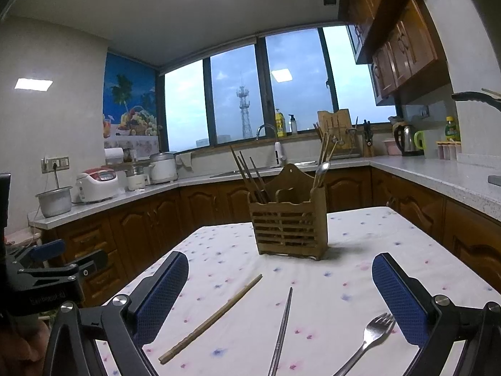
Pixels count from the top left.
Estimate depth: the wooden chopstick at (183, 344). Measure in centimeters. 20.3 cm.
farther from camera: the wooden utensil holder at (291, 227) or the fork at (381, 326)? The wooden utensil holder is further.
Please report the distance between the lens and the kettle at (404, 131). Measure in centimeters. The depth is 132.0 cm.
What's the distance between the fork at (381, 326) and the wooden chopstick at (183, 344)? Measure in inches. Looks like 9.3 in.
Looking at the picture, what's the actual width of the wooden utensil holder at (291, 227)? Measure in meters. Around 0.152 m, I'd say.
